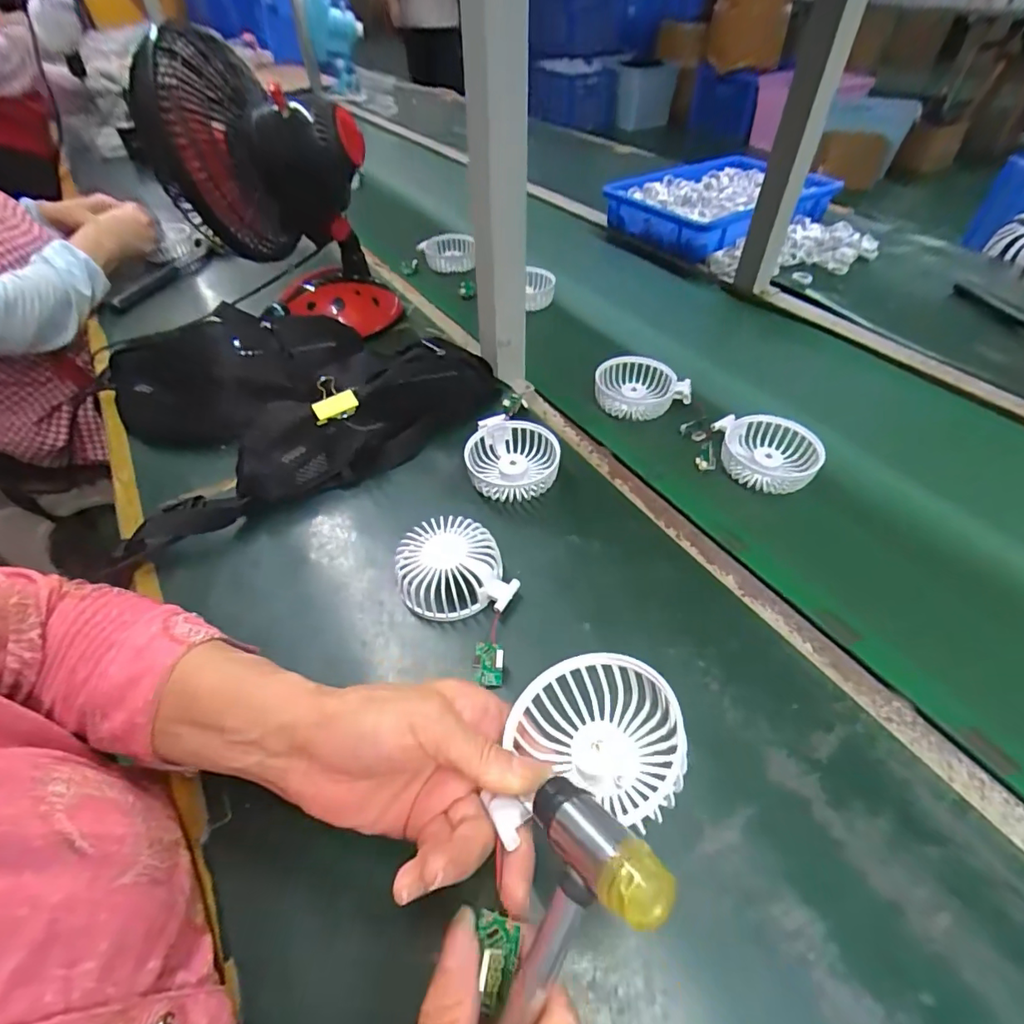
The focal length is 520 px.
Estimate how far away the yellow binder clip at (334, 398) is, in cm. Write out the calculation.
Opposite edges: (310, 406), (358, 406)
Actual span: about 4.7 cm
Span in pixels = 358 - 310 = 48 px
Depth = focal length * actual span / span in pixels = 520 * 4.7 / 48 = 50.9 cm
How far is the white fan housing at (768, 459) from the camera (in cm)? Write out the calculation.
Opposite edges: (720, 454), (826, 454)
Actual span: about 10.5 cm
Span in pixels = 826 - 720 = 106 px
Depth = focal length * actual span / span in pixels = 520 * 10.5 / 106 = 51.5 cm
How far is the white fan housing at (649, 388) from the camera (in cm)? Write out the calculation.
Opposite edges: (594, 388), (692, 388)
Actual span: about 11.2 cm
Span in pixels = 692 - 594 = 98 px
Depth = focal length * actual span / span in pixels = 520 * 11.2 / 98 = 59.4 cm
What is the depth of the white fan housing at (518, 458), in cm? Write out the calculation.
Opposite edges: (463, 458), (560, 458)
Actual span: about 9.7 cm
Span in pixels = 560 - 463 = 97 px
Depth = focal length * actual span / span in pixels = 520 * 9.7 / 97 = 52.0 cm
